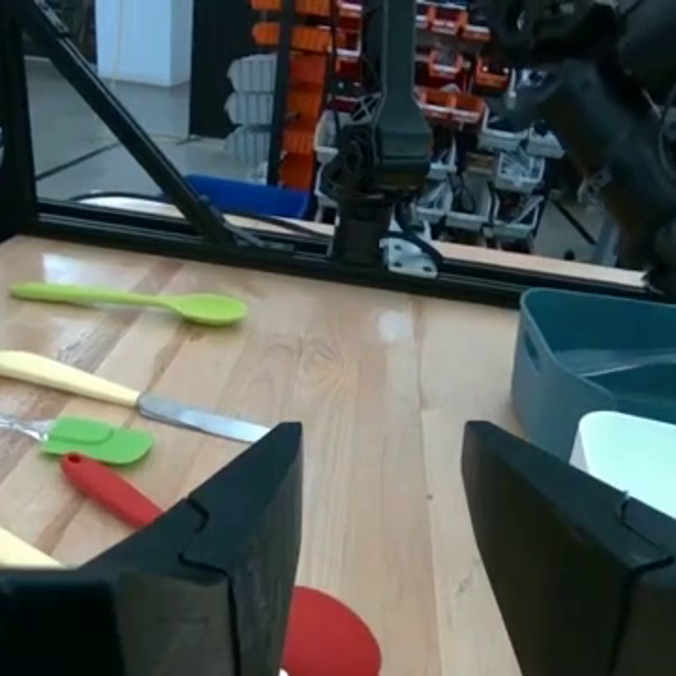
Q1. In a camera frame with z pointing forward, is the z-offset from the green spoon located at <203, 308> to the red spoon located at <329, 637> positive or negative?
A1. negative

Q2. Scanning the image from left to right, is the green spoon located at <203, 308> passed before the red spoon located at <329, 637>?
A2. yes

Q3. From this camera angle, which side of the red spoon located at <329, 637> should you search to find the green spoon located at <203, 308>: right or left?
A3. left

